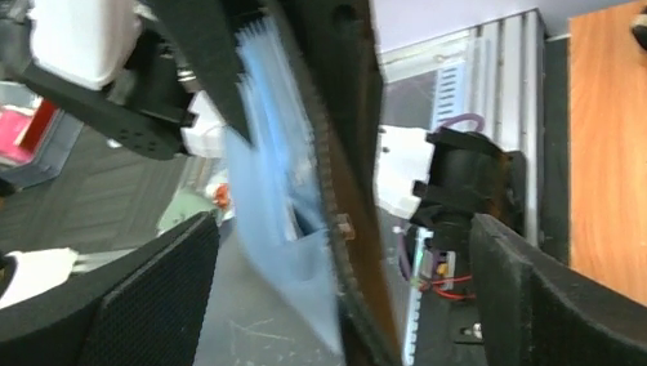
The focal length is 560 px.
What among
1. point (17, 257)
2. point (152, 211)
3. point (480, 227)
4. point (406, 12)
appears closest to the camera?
point (480, 227)

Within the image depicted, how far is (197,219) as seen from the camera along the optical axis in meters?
0.14

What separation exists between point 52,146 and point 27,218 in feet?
1.44

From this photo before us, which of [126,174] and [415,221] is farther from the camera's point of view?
[126,174]

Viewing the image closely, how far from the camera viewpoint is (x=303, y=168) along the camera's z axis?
0.13m

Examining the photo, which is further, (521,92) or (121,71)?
(521,92)

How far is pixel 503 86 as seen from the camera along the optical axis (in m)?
0.63

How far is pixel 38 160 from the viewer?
131.32 inches

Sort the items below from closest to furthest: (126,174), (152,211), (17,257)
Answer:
1. (17,257)
2. (152,211)
3. (126,174)

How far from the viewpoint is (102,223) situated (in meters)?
2.74

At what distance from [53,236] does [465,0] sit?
9.306 ft

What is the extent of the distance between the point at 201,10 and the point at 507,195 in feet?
1.24

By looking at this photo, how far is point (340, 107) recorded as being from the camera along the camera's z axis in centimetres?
17.5

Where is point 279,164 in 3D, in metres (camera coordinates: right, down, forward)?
(-0.011, -0.005, 0.139)

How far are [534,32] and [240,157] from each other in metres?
0.58

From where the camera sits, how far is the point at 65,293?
94mm

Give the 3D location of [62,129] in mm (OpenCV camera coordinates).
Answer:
(-1582, -332, 3489)

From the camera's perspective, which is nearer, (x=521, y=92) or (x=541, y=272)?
(x=541, y=272)

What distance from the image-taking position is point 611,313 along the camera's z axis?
0.259 ft

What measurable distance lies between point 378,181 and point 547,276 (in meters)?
0.35

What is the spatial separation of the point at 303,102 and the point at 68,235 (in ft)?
9.94

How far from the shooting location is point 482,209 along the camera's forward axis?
0.42m

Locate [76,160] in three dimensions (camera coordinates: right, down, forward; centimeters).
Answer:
(-141.9, -13.6, 331.6)
